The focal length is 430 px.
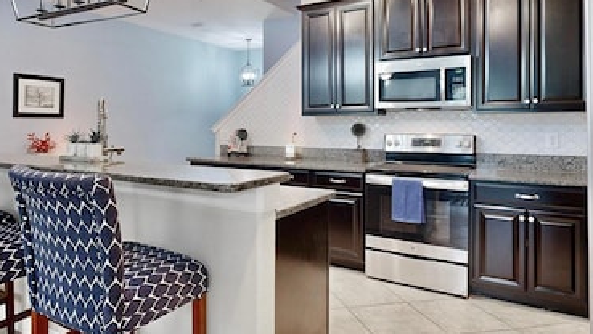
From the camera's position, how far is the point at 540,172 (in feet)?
11.5

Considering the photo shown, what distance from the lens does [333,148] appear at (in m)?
4.63

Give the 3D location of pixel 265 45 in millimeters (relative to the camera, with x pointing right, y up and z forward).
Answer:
(-475, 1820, 6297)

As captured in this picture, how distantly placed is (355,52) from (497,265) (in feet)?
6.81

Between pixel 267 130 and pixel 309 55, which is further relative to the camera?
pixel 267 130

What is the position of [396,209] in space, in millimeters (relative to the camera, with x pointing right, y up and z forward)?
(773, -324, 3600)

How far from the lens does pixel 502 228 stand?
3.30 m

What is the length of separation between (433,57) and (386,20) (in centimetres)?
52

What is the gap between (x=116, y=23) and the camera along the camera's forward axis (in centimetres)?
586

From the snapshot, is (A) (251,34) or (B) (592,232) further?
(A) (251,34)

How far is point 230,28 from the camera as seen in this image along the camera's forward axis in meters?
6.67

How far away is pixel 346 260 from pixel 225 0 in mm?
3414

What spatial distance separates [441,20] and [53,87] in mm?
4460

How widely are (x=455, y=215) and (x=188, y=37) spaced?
5.52 meters

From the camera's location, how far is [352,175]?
383 cm

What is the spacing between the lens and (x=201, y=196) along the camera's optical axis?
1.80 meters

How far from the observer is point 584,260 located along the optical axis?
305cm

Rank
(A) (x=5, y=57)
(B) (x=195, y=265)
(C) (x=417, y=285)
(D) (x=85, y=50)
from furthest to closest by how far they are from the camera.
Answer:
(D) (x=85, y=50) → (A) (x=5, y=57) → (C) (x=417, y=285) → (B) (x=195, y=265)

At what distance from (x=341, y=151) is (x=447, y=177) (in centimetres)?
135

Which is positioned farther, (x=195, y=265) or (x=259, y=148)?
(x=259, y=148)

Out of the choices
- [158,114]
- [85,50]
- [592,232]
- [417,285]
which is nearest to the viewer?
[592,232]

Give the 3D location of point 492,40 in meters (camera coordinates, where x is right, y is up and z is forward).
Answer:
(1.49, 0.99, 3.43)

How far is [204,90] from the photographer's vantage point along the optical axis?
25.5 ft
